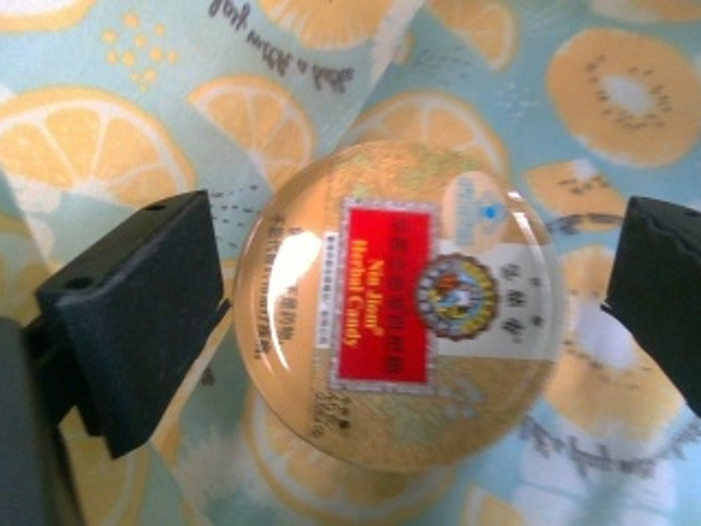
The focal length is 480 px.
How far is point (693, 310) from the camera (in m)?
0.073
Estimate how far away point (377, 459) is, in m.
0.091
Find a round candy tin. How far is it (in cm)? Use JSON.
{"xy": [401, 286], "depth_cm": 10.0}
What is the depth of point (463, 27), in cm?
14.5
